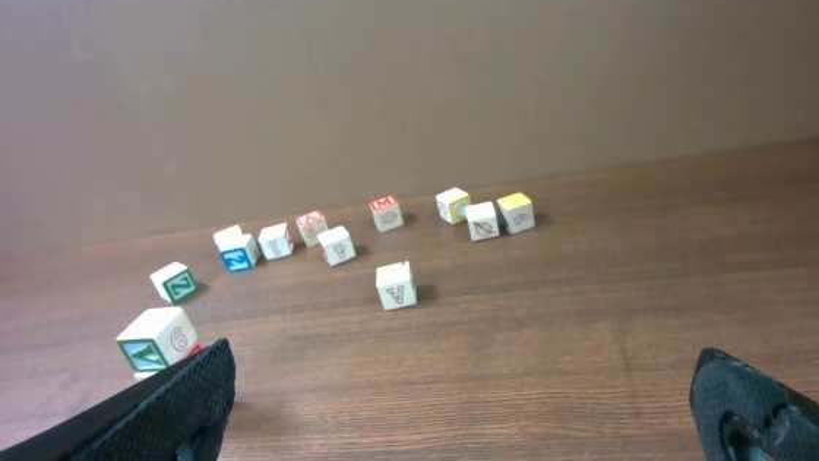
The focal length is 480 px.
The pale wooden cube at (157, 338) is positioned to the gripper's left.
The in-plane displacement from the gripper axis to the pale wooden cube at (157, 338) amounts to 19.9cm to the left and 13.9cm down.
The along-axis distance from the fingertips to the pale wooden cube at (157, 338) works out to 16.5cm.
